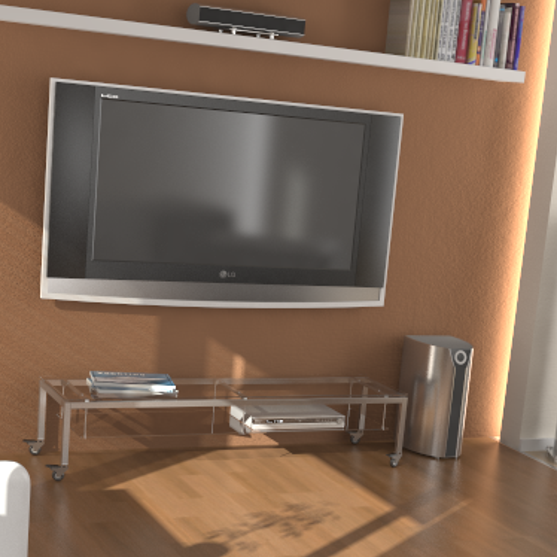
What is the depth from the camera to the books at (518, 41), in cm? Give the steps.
Opposite edges: (521, 5), (514, 70)
Actual span parallel to the image plane ≈ 30.4 cm
Span in pixels = √((521 - 514)² + (70 - 5)²) = 65 px
Focal length ≈ 1320 px
Distance = focal length · actual span / span in pixels = 1320 · 30.4 / 65 = 617.4 cm
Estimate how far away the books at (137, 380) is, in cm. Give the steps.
Opposite edges: (88, 380), (174, 383)
Actual span parallel to the image plane ≈ 35.9 cm
Span in pixels = √((174 - 88)² + (383 - 380)²) = 86 px
Distance = focal length · actual span / span in pixels = 1320 · 35.9 / 86 = 551.0 cm
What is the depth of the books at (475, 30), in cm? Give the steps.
Opposite edges: (479, 2), (472, 64)
Actual span parallel to the image plane ≈ 28.2 cm
Span in pixels = √((479 - 472)² + (64 - 2)²) = 62 px
Distance = focal length · actual span / span in pixels = 1320 · 28.2 / 62 = 600.4 cm
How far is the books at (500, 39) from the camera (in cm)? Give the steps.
Opposite edges: (504, 4), (498, 68)
Actual span parallel to the image plane ≈ 29.3 cm
Span in pixels = √((504 - 498)² + (68 - 4)²) = 64 px
Distance = focal length · actual span / span in pixels = 1320 · 29.3 / 64 = 604.3 cm
